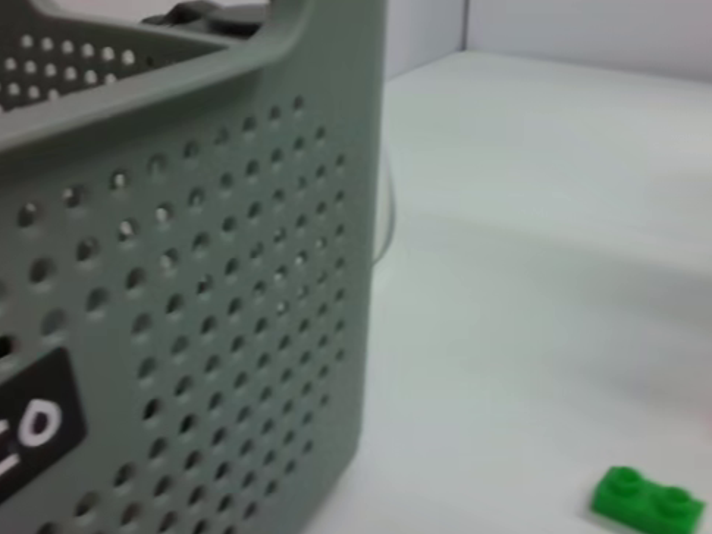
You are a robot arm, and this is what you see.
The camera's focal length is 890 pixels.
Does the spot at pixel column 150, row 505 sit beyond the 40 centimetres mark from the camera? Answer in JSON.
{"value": false}
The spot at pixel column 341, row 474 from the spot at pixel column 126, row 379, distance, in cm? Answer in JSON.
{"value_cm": 12.9}
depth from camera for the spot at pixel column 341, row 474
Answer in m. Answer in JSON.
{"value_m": 0.290}
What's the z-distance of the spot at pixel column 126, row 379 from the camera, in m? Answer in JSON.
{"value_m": 0.176}
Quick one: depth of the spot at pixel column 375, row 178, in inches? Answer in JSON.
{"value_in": 10.1}
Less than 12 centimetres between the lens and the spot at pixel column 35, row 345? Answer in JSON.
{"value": false}
